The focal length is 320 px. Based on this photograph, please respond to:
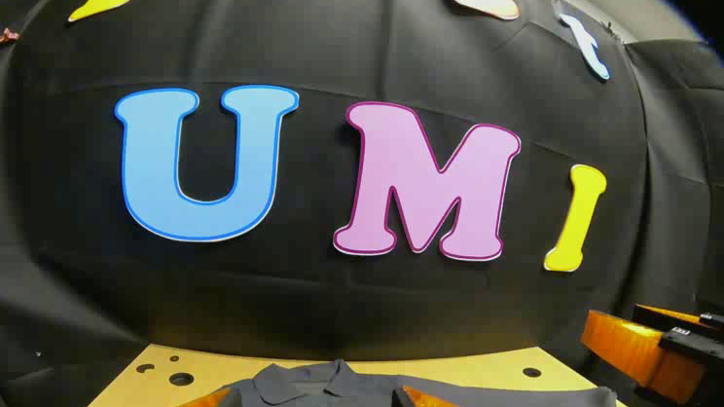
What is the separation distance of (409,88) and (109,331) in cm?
91.2

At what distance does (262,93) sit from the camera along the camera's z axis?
493 mm

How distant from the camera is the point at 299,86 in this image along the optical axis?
50.7 centimetres

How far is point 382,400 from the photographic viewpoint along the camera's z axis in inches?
19.15

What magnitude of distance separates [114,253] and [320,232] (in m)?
0.430

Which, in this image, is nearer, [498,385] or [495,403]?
[495,403]

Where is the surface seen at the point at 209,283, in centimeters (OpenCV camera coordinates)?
(-29.5, 17.1, 53.3)

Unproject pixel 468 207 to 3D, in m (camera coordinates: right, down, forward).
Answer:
(0.205, 0.004, 0.576)

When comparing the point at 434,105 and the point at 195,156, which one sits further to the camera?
the point at 434,105

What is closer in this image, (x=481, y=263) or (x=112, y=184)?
(x=112, y=184)

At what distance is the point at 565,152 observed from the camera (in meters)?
0.605

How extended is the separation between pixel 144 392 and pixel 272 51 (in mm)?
782

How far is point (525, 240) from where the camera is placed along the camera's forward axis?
0.616 metres

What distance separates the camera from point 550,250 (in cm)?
63.2

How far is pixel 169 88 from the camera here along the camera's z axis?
46.1 cm

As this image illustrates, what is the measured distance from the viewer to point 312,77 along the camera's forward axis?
510 millimetres

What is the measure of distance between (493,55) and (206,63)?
575 millimetres

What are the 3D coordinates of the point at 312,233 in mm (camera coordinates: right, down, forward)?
(-86, 59, 542)

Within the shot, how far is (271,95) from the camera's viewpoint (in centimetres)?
49.6

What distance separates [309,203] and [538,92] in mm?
579

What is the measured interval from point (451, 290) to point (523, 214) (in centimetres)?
24.3
